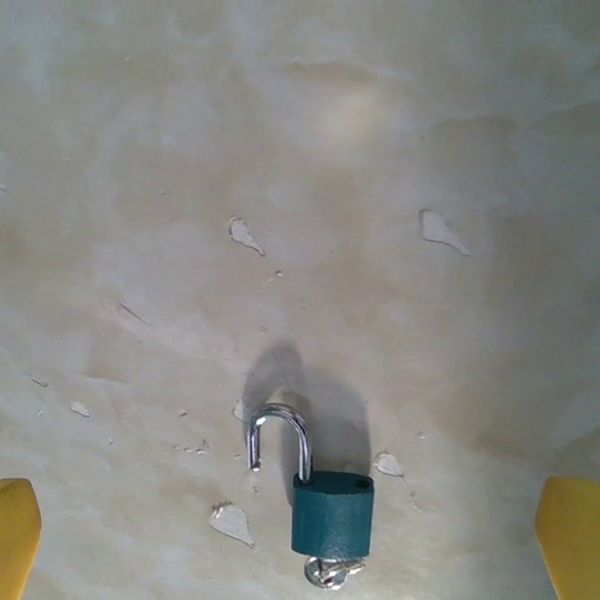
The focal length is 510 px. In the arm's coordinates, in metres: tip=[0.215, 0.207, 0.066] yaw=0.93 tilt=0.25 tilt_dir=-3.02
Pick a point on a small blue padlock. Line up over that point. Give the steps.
Small blue padlock: pixel (331, 528)
Where the gripper would land: (320, 380)
Error right in the picture ≈ 0.006 m
Error up in the picture ≈ -0.043 m
Picture right, in the arm's axes = (cos(yaw), sin(yaw)) = (cos(0.93), sin(0.93)) = (0.598, 0.802)
Picture up, in the arm's axes = (-sin(yaw), cos(yaw)) = (-0.802, 0.598)
Move = error right · picture right + error up · picture up = 0.006 · (0.598, 0.802) + (-0.043) · (-0.802, 0.598) = (0.038, -0.021) m
Goal = tip + move = (0.215, 0.207) + (0.038, -0.021) = (0.253, 0.186) m
Distance to move = √(0.038² + (-0.021)²) = 0.043 m
Lined up to begin with (within 0.02 m)? 0.043 ≥ 0.02, so no
